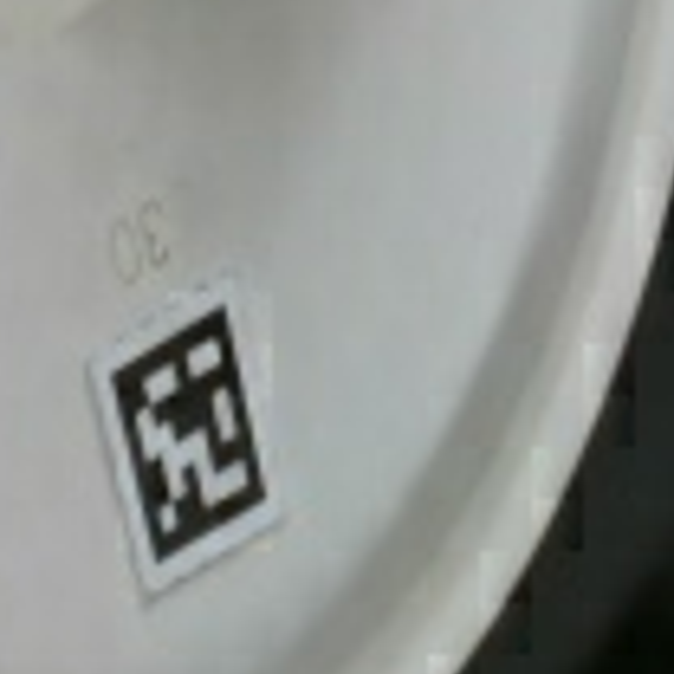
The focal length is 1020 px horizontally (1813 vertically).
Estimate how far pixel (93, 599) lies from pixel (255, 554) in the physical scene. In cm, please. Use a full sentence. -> The real-world distance between pixel (255, 554) and pixel (93, 599) is approximately 2.8 centimeters.
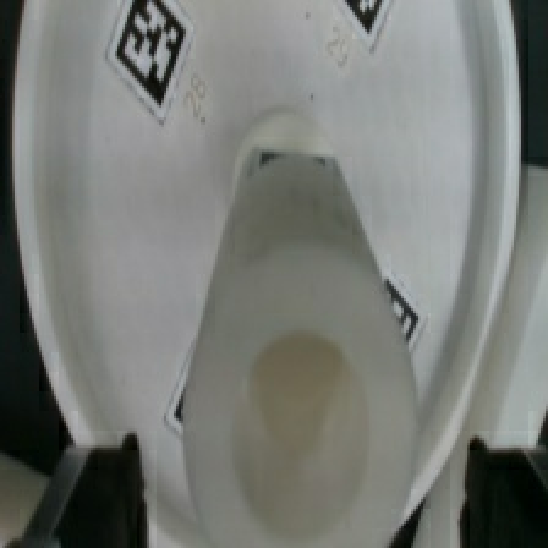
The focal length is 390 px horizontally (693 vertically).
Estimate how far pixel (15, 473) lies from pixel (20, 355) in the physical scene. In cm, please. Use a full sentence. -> The real-world distance between pixel (20, 355) and pixel (15, 473) is approximately 2.9 centimeters.
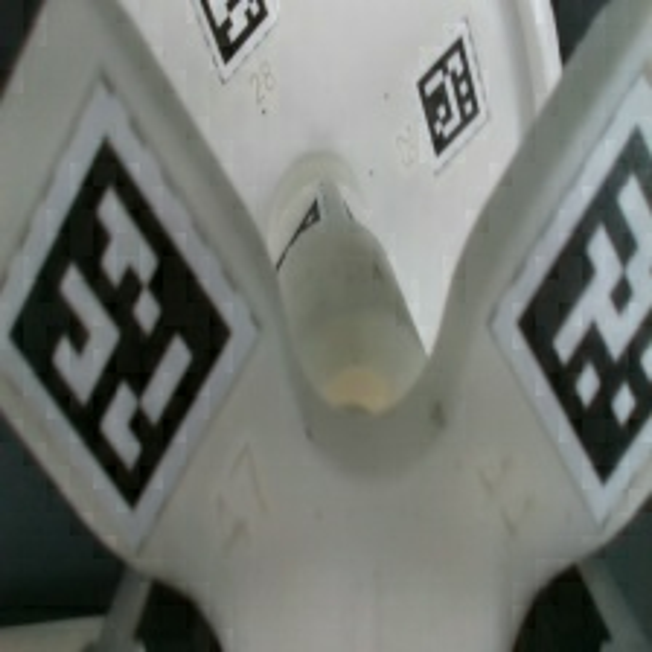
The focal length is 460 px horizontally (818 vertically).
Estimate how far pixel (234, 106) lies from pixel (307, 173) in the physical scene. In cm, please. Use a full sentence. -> The real-world distance between pixel (307, 173) and pixel (234, 106) is approximately 3.1 centimeters.
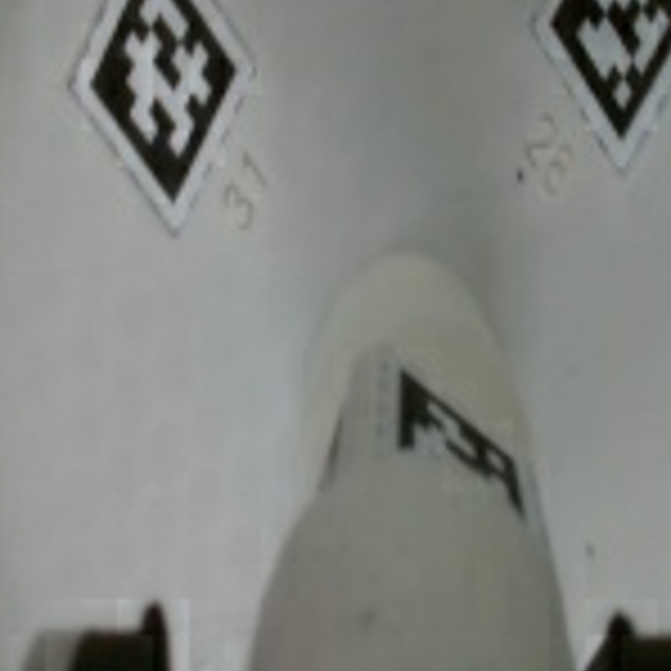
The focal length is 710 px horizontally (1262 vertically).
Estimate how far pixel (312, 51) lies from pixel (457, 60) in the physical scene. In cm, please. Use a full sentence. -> The real-world distance between pixel (457, 60) and pixel (312, 51) is approximately 2.8 centimeters.
